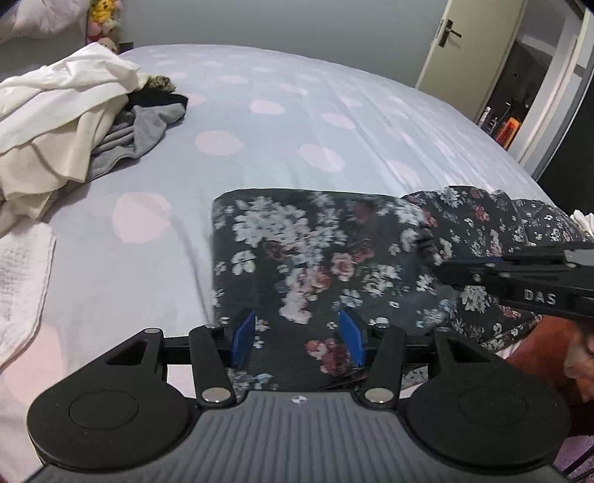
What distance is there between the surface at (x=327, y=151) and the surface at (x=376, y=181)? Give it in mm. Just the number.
89
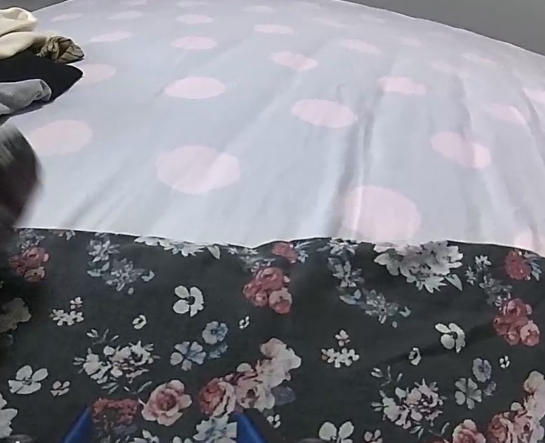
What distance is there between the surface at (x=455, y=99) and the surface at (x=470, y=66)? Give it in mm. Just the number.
221
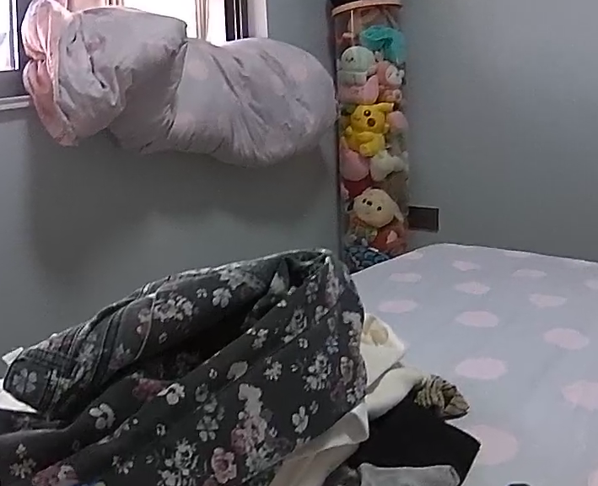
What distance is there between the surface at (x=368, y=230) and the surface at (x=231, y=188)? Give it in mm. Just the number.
542
